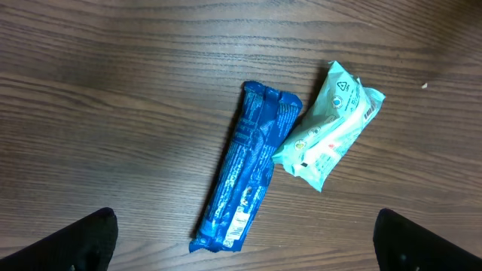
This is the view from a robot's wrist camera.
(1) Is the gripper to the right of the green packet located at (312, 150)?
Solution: No
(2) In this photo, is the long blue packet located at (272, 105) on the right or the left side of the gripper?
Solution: Right
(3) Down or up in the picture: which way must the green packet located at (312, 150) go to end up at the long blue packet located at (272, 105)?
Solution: Up
